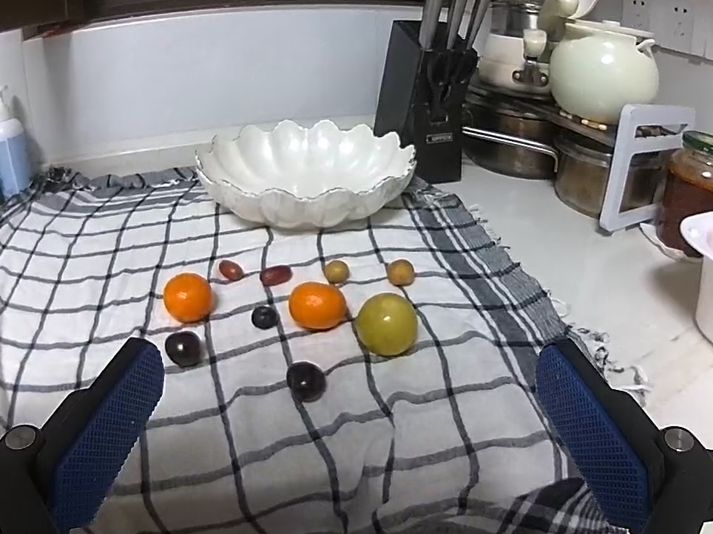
| the green fruit at (386, 324) grip opening | 48 mm. |
| deeper object, the white bowl at (312, 171) vs the checked cloth | The white bowl. |
| depth order the black knife block vs the green fruit at (386, 324) - farther | The black knife block. |
| the white bowl at (312, 171) to the black knife block at (410, 111) dist | 171 mm. |
